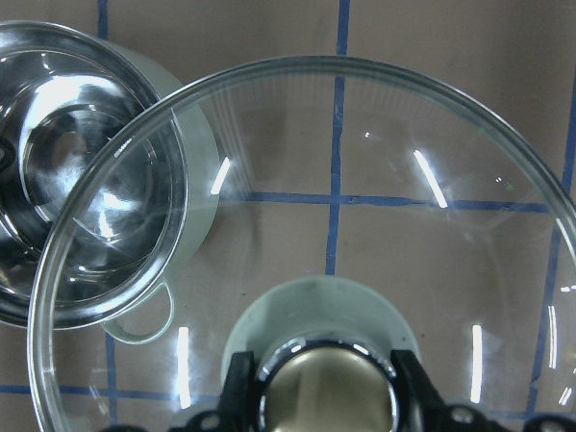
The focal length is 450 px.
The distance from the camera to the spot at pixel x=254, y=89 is 20 cm.
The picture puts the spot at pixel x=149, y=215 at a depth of 38 cm.
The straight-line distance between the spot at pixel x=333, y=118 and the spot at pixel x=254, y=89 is 26 cm.
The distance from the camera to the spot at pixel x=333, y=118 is 45 cm.
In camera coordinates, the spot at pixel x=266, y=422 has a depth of 13 cm.
